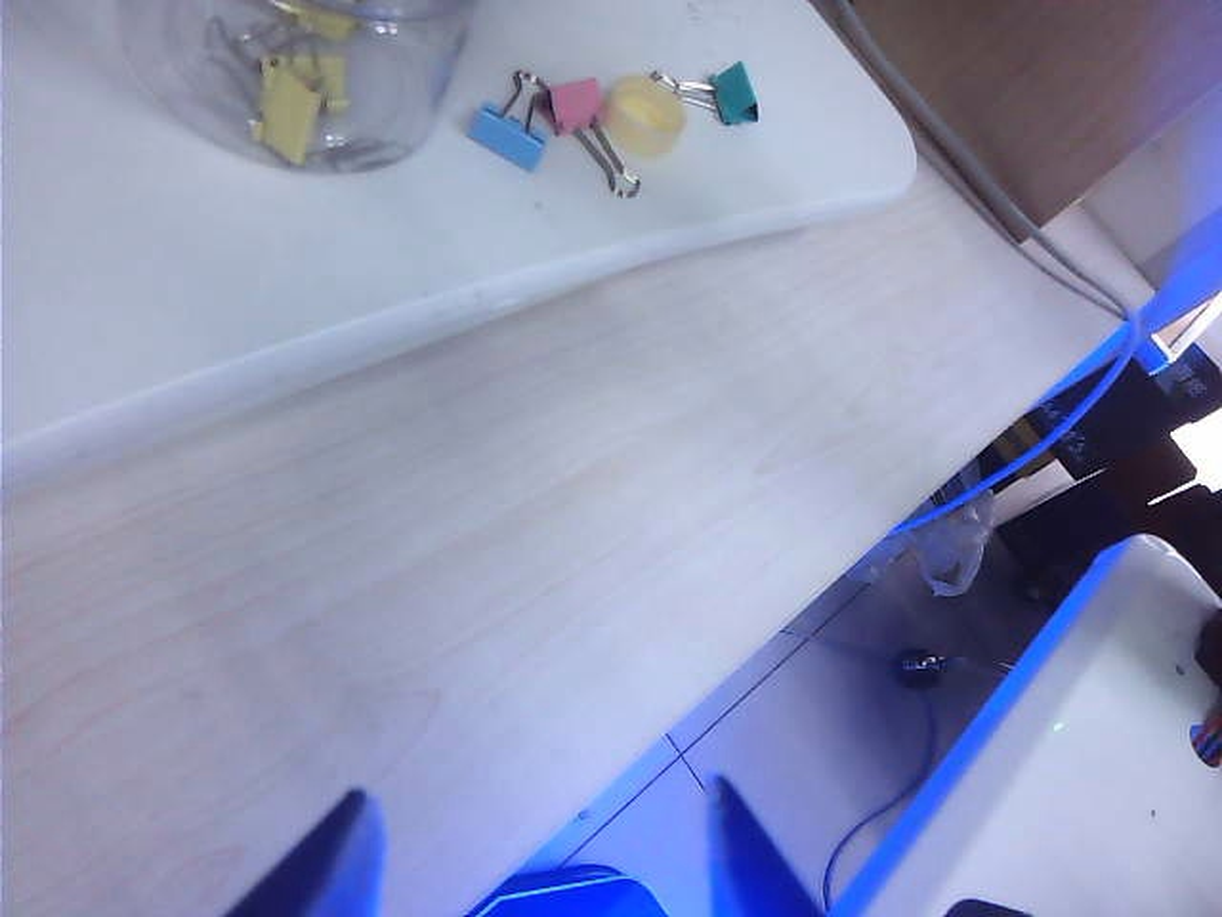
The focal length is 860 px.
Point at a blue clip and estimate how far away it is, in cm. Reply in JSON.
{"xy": [506, 136], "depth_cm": 30.7}
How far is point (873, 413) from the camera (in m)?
0.438
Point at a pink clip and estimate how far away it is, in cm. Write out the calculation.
Position in the image: (575, 106)
Edge pixels: (572, 82), (580, 129)
Span in the image = √((580 − 572)² + (129 − 82)²) = 48 px
Physical span ≈ 1.7 cm
Distance = focal length × physical span ÷ span in the image = 860 × 1.7 ÷ 48 = 30.5 cm
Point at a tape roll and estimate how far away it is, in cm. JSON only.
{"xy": [646, 117], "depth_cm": 35.3}
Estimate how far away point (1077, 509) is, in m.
1.483
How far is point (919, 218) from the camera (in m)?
0.549
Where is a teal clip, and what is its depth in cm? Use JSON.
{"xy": [736, 90], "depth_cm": 38.5}
